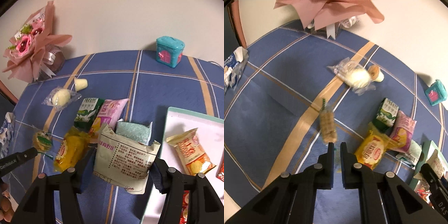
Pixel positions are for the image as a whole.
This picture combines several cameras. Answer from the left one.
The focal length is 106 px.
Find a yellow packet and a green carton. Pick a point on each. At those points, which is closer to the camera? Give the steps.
Yellow packet: pixel (70, 151), depth ≈ 17.3 cm
Green carton: pixel (87, 114), depth ≈ 22.1 cm
Comparison: 17.3 < 22.1
Closer to the camera: yellow packet
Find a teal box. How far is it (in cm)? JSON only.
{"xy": [169, 51], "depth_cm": 23.4}
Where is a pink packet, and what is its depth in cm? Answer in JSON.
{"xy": [109, 114], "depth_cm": 19.6}
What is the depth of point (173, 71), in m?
0.27
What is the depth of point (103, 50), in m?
0.38
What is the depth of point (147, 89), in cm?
25.2
